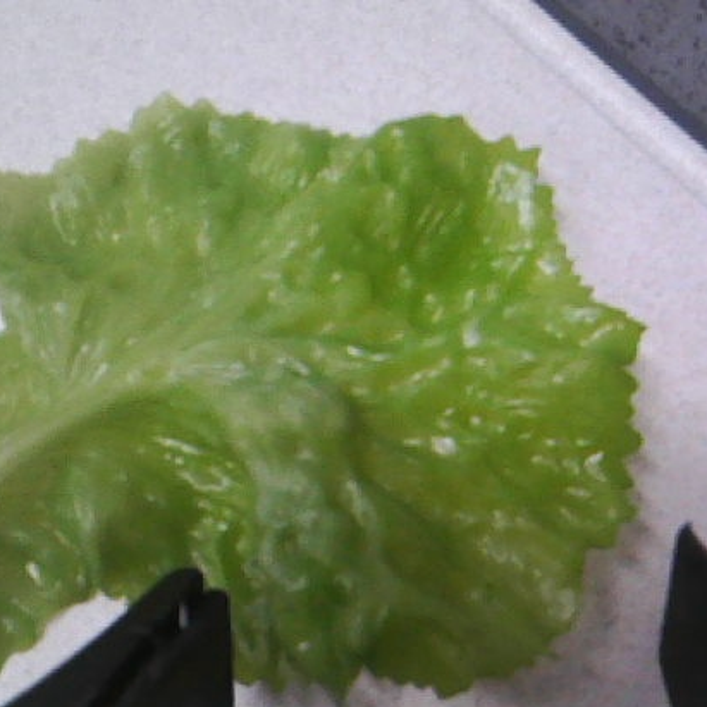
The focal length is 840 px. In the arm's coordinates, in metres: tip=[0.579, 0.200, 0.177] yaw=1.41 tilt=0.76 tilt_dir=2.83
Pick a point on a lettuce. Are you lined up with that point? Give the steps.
Lettuce: at (312, 365)
Going straight down, the gripper lands at: (439, 634)
Error right in the picture ~ -0.021 m
Error up in the picture ~ 0.042 m
Picture right, in the arm's axes = (cos(yaw), sin(yaw)) = (cos(1.41), sin(1.41)) = (0.160, 0.987)
Picture up, in the arm's axes = (-sin(yaw), cos(yaw)) = (-0.987, 0.160)
Move = error right * picture right + error up * picture up = -0.021 * (0.160, 0.987) + 0.042 * (-0.987, 0.160) = (-0.045, -0.014) m
New position = tip + move = (0.579, 0.200) + (-0.045, -0.014) = (0.534, 0.186) m
Distance to move = sqrt((-0.045)**2 + (-0.014)**2) = 0.047 m
Lined up (within 0.02 m)? 0.047 >= 0.02, so no
